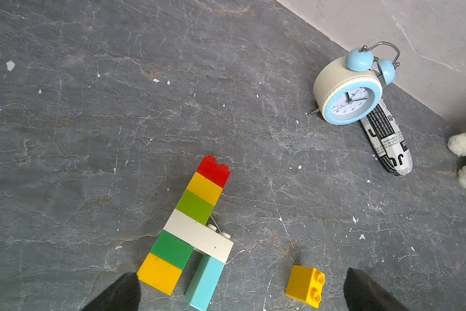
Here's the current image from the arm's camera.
Distance from the end of the fingers to the flat multicoloured plastic lego assembly at (195, 227), please.
111 mm
How far is it from the fingertips to the small loose yellow two-stud brick at (304, 285)?
158 mm
